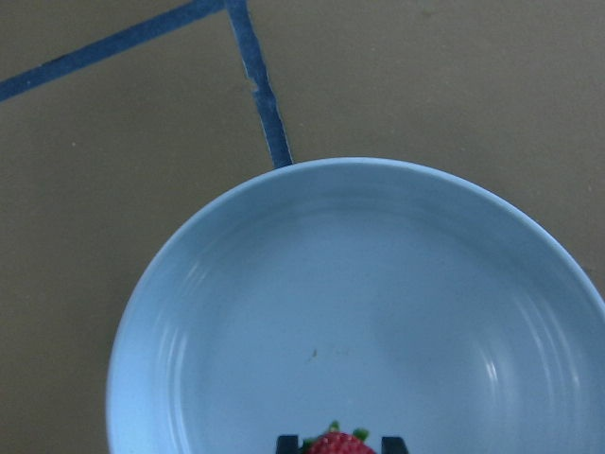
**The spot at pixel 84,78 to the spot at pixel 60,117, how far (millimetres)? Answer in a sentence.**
The distance separating the spot at pixel 84,78 and the spot at pixel 60,117 is roughly 23 millimetres.

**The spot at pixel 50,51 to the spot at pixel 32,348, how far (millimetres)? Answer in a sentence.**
The distance separating the spot at pixel 50,51 and the spot at pixel 32,348 is roughly 148 millimetres.

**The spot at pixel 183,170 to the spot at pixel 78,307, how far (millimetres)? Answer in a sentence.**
The distance separating the spot at pixel 183,170 and the spot at pixel 78,307 is roughly 85 millimetres.

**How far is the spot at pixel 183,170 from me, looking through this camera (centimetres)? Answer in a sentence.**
From the lens, the spot at pixel 183,170 is about 20.4 centimetres away.

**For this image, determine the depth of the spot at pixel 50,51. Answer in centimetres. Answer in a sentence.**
The range from the camera to the spot at pixel 50,51 is 21.7 centimetres.

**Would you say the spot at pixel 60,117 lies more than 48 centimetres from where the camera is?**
No

